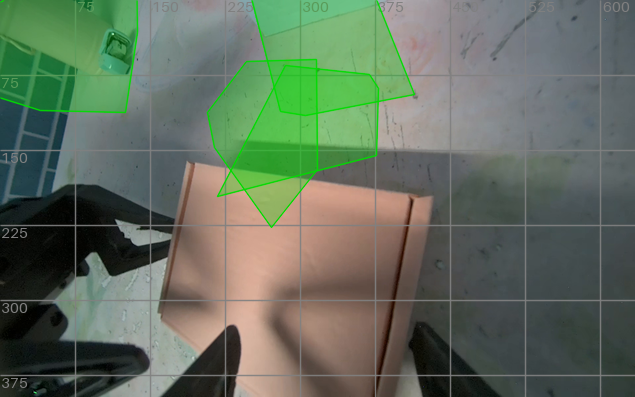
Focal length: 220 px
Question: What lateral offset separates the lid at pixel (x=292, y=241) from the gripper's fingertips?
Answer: Just about 13 millimeters left.

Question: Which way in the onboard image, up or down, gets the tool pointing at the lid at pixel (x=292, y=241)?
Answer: Should be up.

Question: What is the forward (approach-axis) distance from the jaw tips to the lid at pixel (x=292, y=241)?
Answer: That'd be 28 millimeters.

